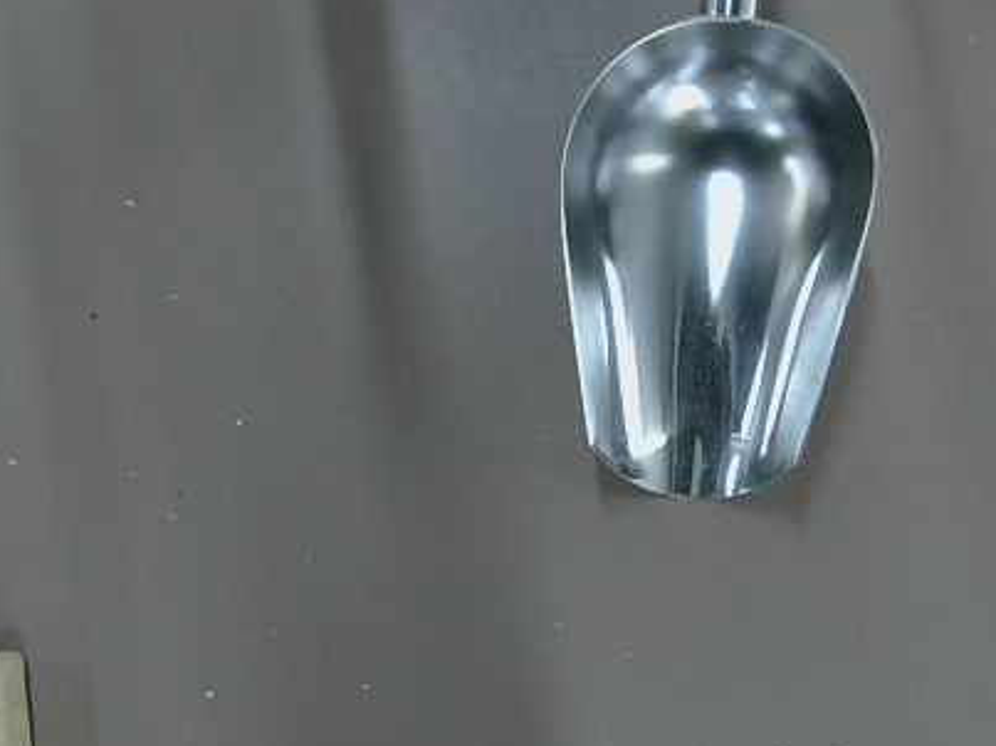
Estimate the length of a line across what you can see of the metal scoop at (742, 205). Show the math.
Actual size ≈ 9.6 cm
Edge pixels: (562, 205), (873, 205)
Size in pixels = 873 - 562 = 311 px
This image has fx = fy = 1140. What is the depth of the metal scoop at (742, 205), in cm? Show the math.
Depth = focal length × actual size / size in pixels = 1140 × 9.6 / 311 = 35.2 cm
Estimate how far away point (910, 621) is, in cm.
37.4
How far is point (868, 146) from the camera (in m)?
0.347
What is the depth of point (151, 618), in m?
0.402
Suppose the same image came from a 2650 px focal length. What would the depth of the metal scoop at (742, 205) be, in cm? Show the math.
Depth = focal length × actual size / size in pixels = 2650 × 9.6 / 311 = 81.8 cm
